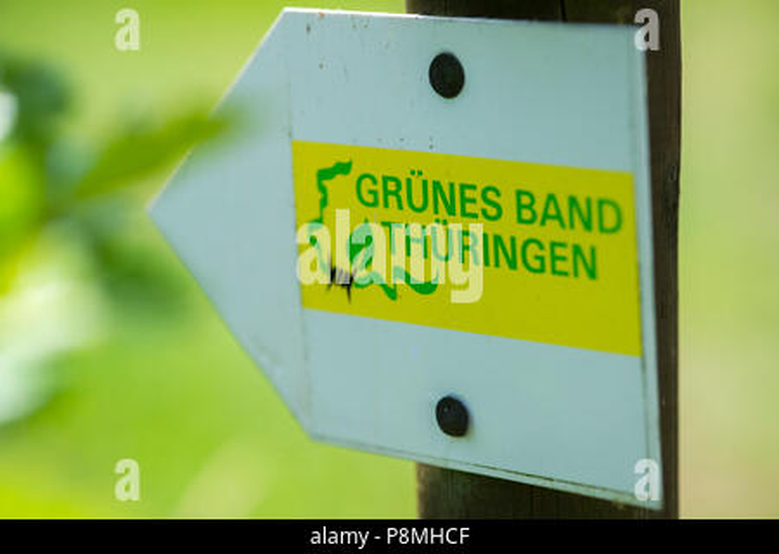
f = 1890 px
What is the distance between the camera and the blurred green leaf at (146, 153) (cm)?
51.4 centimetres

